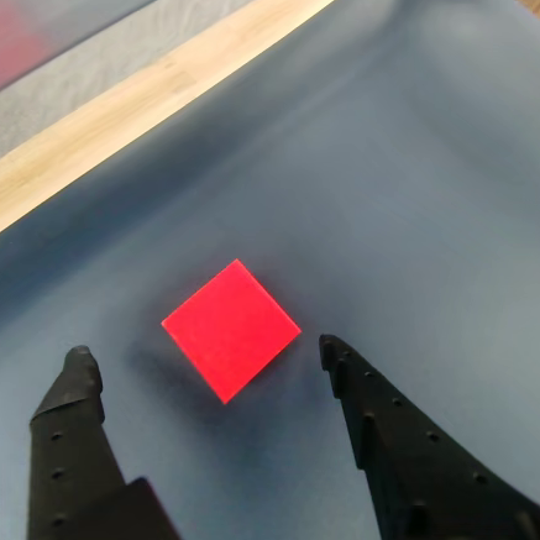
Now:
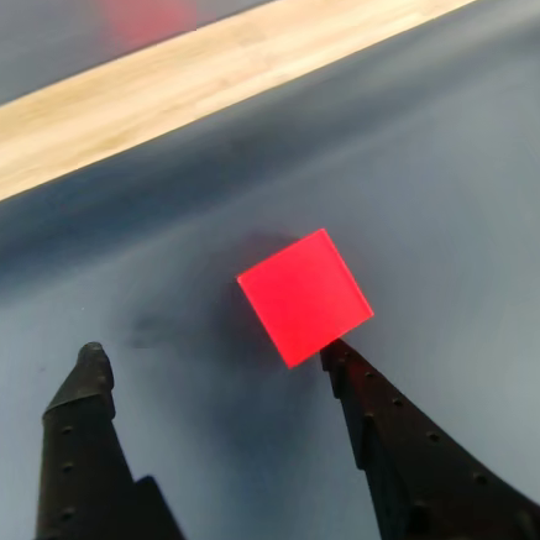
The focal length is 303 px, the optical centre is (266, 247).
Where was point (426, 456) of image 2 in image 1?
on the gripper
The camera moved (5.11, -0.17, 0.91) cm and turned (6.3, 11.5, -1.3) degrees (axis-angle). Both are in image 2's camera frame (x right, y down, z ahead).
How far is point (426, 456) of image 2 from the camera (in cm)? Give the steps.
In image 1: it moves with the camera, so can't triangulate
Depth ≈ 6.7 cm
